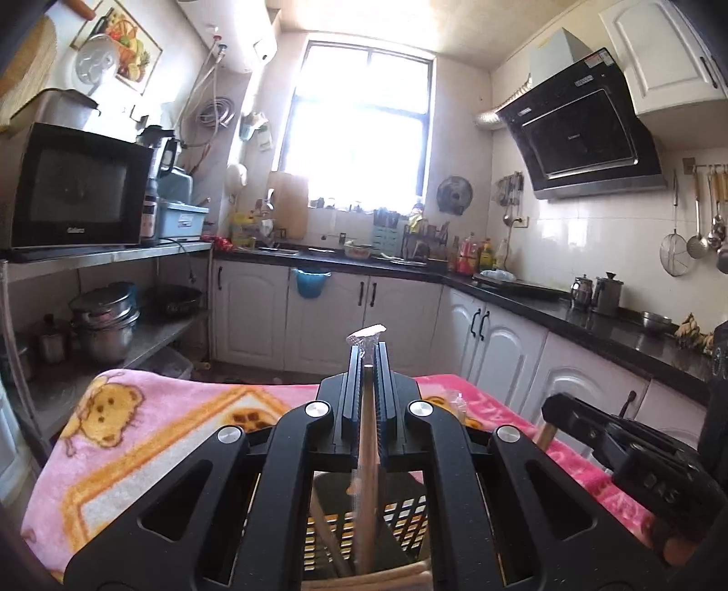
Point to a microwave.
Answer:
[68, 187]

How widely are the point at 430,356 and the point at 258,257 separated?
1104 mm

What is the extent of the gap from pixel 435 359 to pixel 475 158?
1.607m

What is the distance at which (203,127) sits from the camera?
1313 millimetres

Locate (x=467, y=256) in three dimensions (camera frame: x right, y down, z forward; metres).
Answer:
(0.665, -0.216, 1.707)

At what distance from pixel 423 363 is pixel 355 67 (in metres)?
2.412

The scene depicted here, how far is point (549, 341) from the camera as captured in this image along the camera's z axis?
697mm

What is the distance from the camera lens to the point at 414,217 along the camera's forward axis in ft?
6.325

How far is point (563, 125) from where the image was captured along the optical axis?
91.4cm

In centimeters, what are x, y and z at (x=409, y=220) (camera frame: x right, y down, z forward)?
(32.7, -49.6, 195.8)

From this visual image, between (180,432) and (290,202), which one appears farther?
(290,202)

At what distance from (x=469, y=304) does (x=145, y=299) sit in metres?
1.533

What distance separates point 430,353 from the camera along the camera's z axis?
5.153 ft

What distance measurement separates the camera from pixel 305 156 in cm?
193.4

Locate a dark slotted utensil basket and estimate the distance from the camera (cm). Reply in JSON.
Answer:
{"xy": [401, 514], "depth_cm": 16.6}

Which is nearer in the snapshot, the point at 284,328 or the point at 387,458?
the point at 387,458

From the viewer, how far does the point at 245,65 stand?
1263mm

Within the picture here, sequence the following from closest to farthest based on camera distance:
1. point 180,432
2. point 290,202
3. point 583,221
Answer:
point 180,432
point 583,221
point 290,202

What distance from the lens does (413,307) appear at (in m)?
1.518
